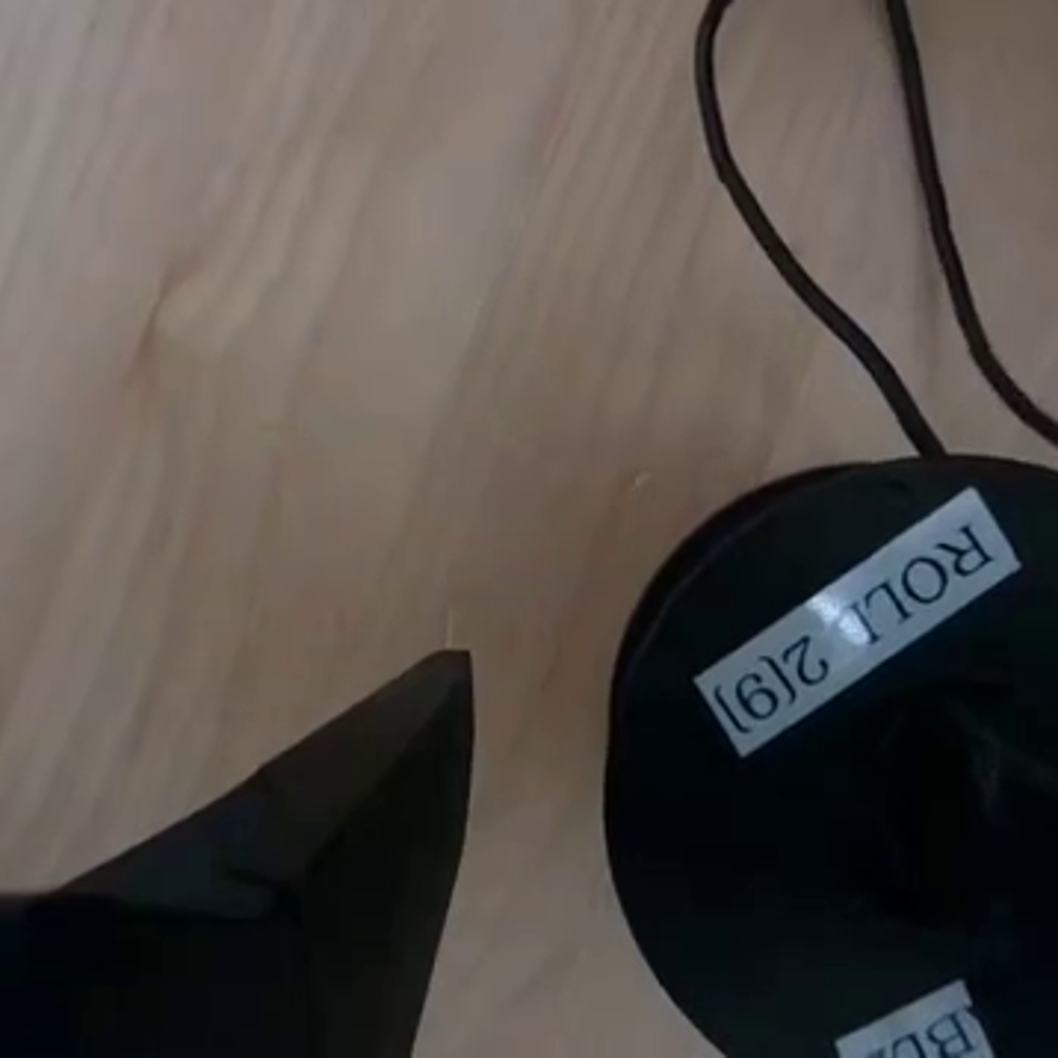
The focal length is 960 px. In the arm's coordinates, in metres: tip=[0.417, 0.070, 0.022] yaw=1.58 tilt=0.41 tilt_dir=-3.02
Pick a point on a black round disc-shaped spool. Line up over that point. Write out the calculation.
Black round disc-shaped spool: pixel (941, 731)
Spot straight below the gripper: (683, 702)
Error right in the picture ≈ 0.024 m
Error up in the picture ≈ -0.001 m
Picture right, in the arm's axes = (cos(yaw), sin(yaw)) = (cos(1.58), sin(1.58)) = (-0.009, 1.000)
Picture up, in the arm's axes = (-sin(yaw), cos(yaw)) = (-1.000, -0.009)
Move = error right × picture right + error up × picture up = 0.024 × (-0.009, 1.000) + (-0.001) × (-1.000, -0.009) = (0.001, 0.024) m
New position = tip + move = (0.417, 0.070) + (0.001, 0.024) = (0.418, 0.094) m
Length of the move = √(0.001² + 0.024²) = 0.024 m
Already lined up (within 0.02 m)? 0.024 ≥ 0.02, so no
